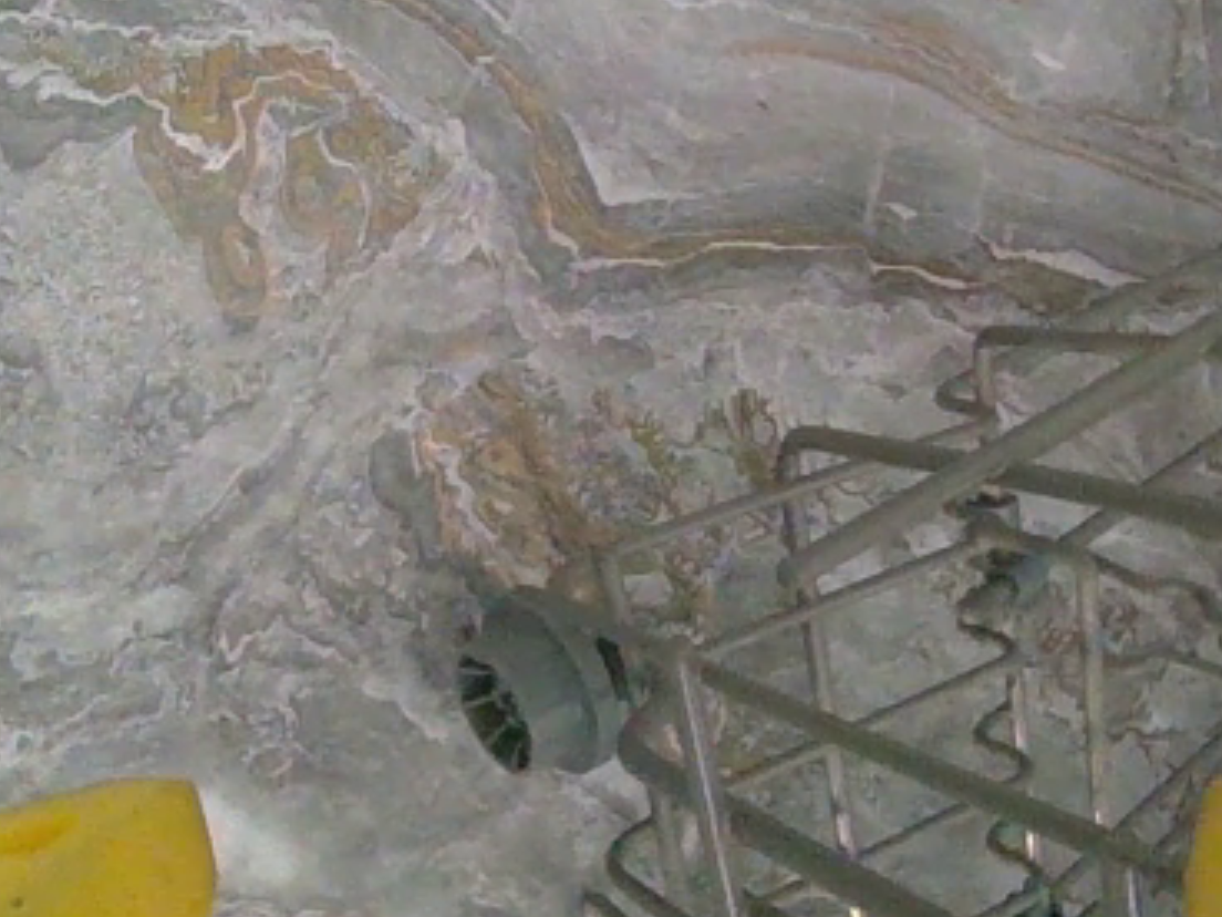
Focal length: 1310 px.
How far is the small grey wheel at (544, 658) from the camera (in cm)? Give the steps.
Real span ≈ 3.0 cm
Edges: (544, 593), (544, 765)
Apparent span = 765 - 593 = 172 px
Distance = focal length * real span / apparent span = 1310 * 3.0 / 172 = 22.8 cm
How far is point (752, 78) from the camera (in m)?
0.29
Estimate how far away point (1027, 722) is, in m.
0.38
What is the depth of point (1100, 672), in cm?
38.5
